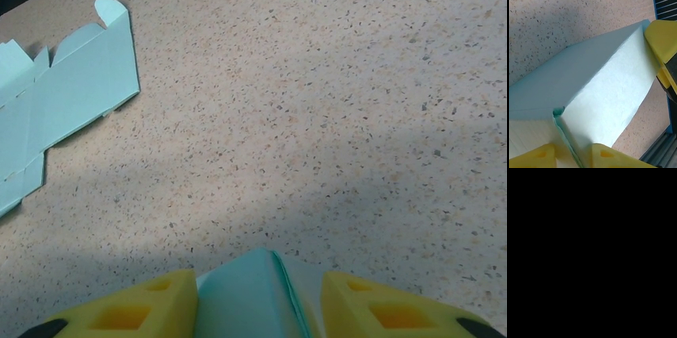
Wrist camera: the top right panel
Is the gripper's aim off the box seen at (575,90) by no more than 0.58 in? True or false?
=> False
